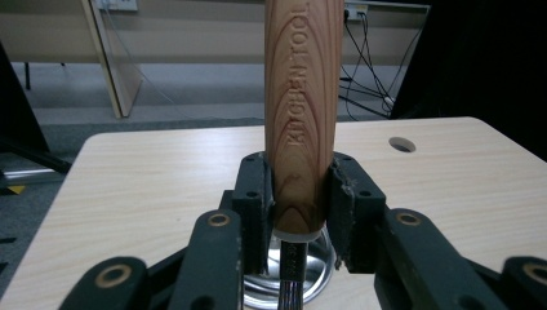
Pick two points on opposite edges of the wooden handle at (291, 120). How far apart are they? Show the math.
True size ≈ 2.3 cm
Endpoints: (266, 120), (336, 120)
Apparent size = 336 − 266 = 70 px
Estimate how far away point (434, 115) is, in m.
1.416
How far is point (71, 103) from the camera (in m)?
1.486
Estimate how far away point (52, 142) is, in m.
1.230
